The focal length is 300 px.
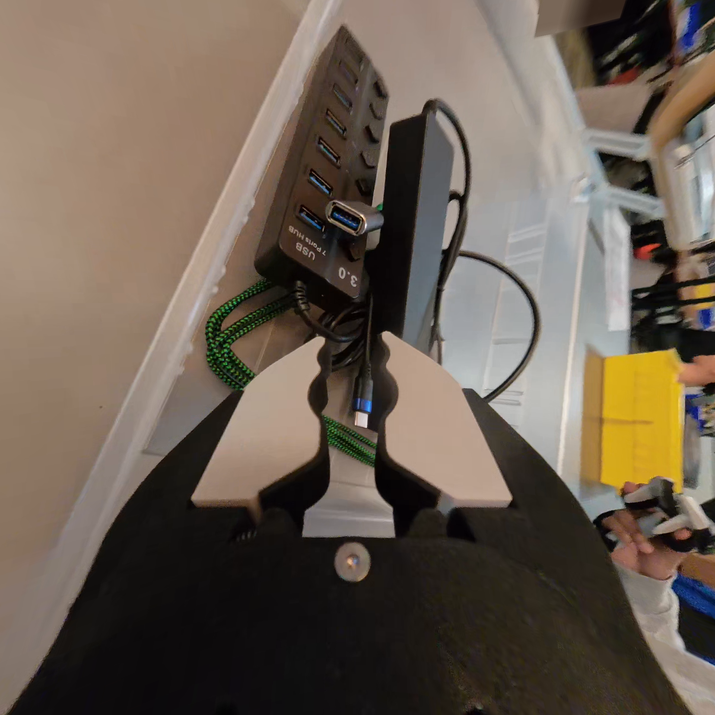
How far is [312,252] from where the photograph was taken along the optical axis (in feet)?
0.452

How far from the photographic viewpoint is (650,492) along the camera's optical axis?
43.9 centimetres

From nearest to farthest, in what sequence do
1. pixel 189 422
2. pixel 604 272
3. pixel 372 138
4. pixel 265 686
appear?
pixel 265 686, pixel 189 422, pixel 372 138, pixel 604 272

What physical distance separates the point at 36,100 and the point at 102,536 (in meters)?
0.171

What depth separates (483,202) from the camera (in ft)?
1.088

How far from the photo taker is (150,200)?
0.135 metres

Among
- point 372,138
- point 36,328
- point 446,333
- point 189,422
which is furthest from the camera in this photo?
point 446,333

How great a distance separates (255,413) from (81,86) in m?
0.154

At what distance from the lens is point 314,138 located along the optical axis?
0.479 feet

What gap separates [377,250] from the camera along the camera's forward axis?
16.8 centimetres

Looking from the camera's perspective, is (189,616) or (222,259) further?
(222,259)

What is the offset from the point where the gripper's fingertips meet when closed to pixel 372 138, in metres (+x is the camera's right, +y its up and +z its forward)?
(0.010, 0.117, 0.029)

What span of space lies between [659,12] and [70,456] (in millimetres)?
5504

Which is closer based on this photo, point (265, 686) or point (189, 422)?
point (265, 686)

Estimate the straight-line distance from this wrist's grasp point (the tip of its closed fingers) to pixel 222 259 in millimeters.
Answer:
80

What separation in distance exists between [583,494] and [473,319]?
0.474 metres

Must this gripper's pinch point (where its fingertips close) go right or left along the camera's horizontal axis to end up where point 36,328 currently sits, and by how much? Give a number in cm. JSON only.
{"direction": "left", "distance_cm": 11.8}

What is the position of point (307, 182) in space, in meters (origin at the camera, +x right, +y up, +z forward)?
(-0.023, 0.082, 0.140)

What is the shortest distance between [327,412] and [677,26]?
16.274ft

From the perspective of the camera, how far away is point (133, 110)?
132 millimetres

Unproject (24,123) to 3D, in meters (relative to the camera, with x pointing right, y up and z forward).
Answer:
(-0.123, 0.087, 0.111)

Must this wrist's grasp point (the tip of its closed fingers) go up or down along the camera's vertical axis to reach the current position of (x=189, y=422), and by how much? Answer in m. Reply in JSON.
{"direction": "down", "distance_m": 0.040}

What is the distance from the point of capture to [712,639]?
1689 millimetres

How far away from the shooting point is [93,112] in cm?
12.3

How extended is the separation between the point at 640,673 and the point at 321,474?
0.059 metres

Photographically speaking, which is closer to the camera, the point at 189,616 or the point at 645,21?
the point at 189,616

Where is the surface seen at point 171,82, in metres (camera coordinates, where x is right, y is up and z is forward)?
(-0.088, 0.130, 0.141)
